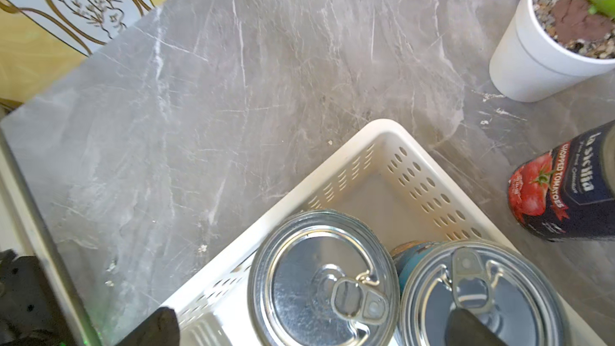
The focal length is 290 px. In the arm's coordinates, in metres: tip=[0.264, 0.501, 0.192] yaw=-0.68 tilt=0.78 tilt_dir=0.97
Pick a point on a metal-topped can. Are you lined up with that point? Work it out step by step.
Metal-topped can: at (324, 288)
Going straight down, the gripper lands at: (318, 296)
Gap right in the picture ≈ 0.004 m
Gap up in the picture ≈ 0.005 m
Picture right, in the arm's axes = (cos(yaw), sin(yaw)) = (cos(-0.68), sin(-0.68)) = (0.778, -0.629)
Picture up, in the arm's axes = (-sin(yaw), cos(yaw)) = (0.629, 0.778)
Move = gap right × picture right + gap up × picture up = 0.004 × (0.778, -0.629) + 0.005 × (0.629, 0.778) = (0.006, 0.001) m
Goal = tip + move = (0.264, 0.501) + (0.006, 0.001) = (0.270, 0.502) m
Length of the move = √(0.006² + 0.001²) = 0.006 m
Lined up (within 0.02 m)? 0.006 < 0.02, so yes
